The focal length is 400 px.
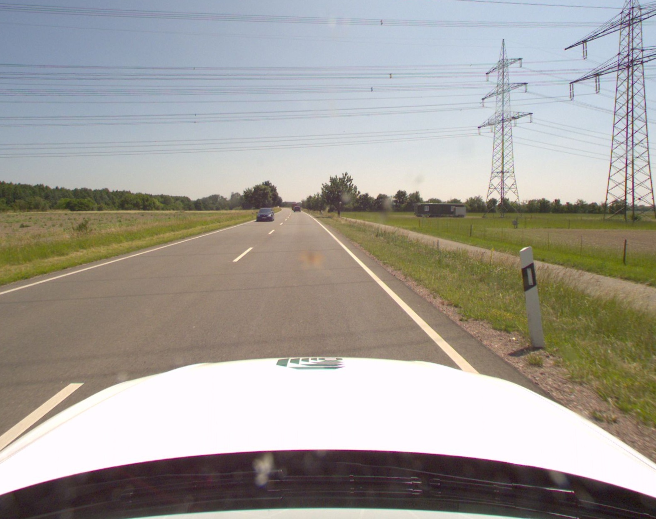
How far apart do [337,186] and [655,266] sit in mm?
42835

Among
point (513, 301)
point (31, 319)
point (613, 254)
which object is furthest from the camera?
point (613, 254)

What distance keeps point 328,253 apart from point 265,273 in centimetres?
414

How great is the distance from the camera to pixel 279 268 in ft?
33.2

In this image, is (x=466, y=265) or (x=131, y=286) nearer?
(x=131, y=286)

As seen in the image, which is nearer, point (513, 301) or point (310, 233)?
point (513, 301)

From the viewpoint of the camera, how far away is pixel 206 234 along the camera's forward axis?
23.2 metres

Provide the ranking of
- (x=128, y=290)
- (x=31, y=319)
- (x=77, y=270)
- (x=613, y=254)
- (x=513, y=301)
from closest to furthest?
1. (x=31, y=319)
2. (x=513, y=301)
3. (x=128, y=290)
4. (x=77, y=270)
5. (x=613, y=254)

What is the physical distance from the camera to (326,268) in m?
10.2

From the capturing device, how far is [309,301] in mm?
6692

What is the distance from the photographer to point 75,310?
239 inches

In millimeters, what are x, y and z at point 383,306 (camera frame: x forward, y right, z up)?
(6324, 816, -670)

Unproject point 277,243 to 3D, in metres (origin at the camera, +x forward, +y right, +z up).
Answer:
(16.54, -2.10, 0.67)

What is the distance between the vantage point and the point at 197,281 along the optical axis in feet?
27.6

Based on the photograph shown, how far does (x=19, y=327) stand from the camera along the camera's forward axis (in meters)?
5.20

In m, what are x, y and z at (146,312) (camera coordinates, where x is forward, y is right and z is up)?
(5.98, -2.70, -0.77)

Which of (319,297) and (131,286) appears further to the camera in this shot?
(131,286)

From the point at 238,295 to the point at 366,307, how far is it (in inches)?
91.3

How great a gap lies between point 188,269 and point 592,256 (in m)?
19.2

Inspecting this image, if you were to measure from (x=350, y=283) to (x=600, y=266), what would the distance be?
13.4 m

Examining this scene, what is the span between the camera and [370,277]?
8783 millimetres

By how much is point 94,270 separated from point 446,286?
8357 mm

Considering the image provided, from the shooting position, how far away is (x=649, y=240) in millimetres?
33623
